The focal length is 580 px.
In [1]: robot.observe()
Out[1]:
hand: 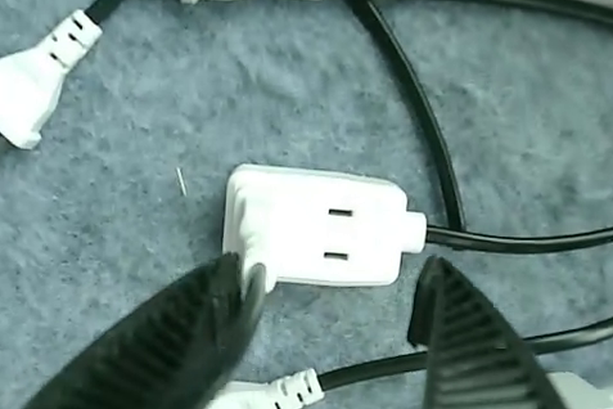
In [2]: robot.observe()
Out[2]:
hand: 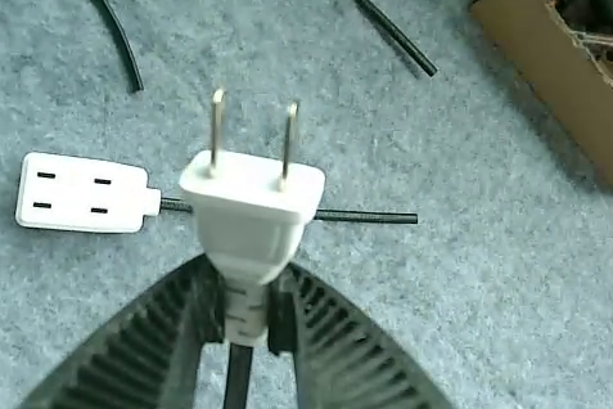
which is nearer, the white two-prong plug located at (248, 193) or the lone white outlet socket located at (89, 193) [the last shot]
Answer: The white two-prong plug is closest.
